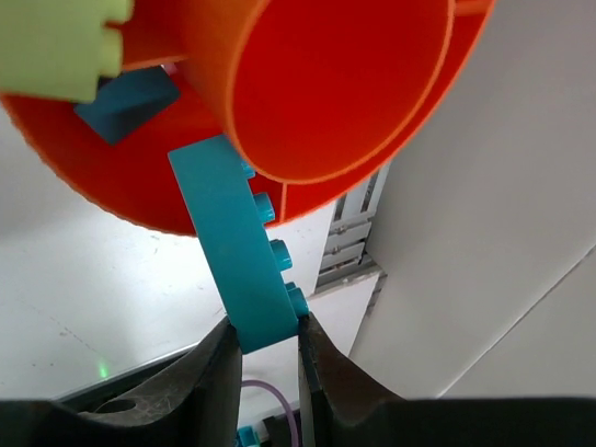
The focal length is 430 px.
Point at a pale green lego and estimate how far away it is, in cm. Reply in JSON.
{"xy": [48, 43], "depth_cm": 7.7}
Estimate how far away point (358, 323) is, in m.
0.560
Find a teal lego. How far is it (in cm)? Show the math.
Position in the image: (236, 240)
Endpoints: (203, 140), (279, 341)
Span in pixels = √((279 - 203)² + (341 - 140)²) = 215 px
Real span ≈ 6.2 cm
Depth = focal length · real span / span in pixels = 430 · 6.2 / 215 = 12.4 cm
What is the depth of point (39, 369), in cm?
32.6
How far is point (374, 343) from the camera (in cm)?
56.7
